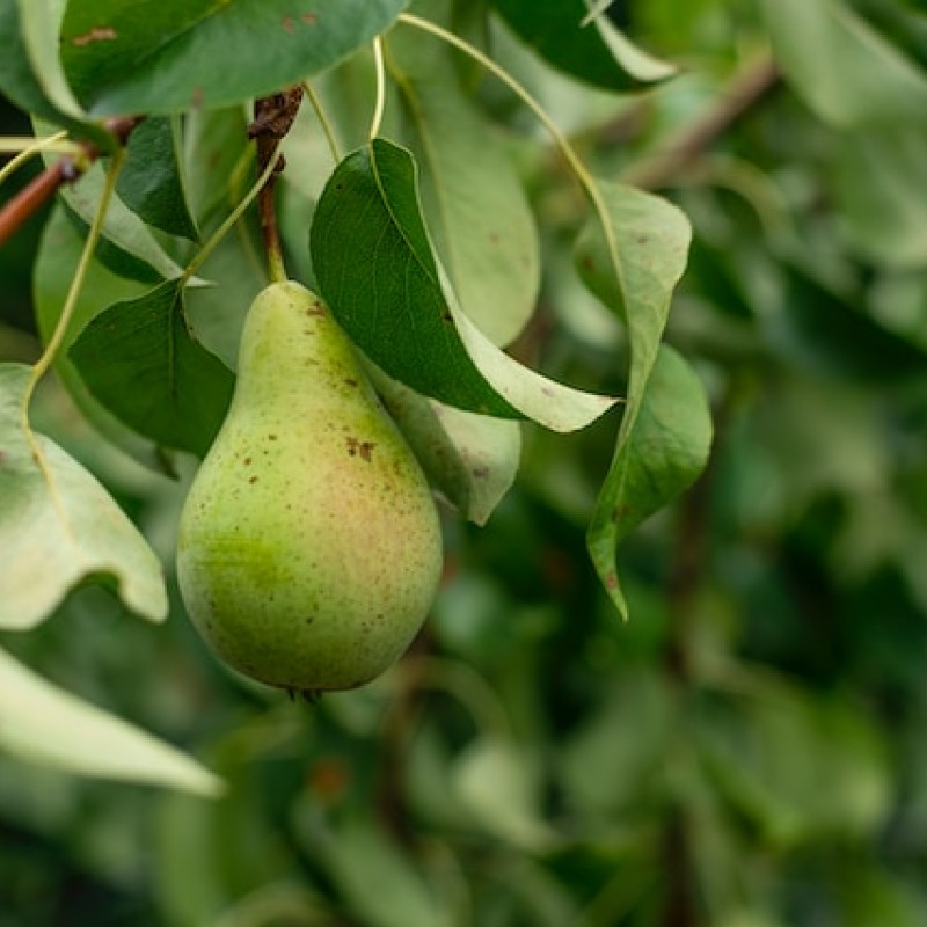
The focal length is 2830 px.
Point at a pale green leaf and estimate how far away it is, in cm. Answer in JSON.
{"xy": [467, 192], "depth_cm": 75.5}
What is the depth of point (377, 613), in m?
0.605
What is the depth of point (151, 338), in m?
0.670
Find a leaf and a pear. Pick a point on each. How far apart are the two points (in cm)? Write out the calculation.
Leaf: pixel (674, 386), depth: about 67.1 cm
Pear: pixel (306, 511), depth: about 60.1 cm
Offset across the image: about 8.8 cm
Depth offset = 67.1 - 60.1 = 7.0 cm
Distance = sqrt(offset across the image^2 + depth offset^2) = sqrt(8.8^2 + 7.0^2) = 11.2 cm
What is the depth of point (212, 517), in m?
0.608
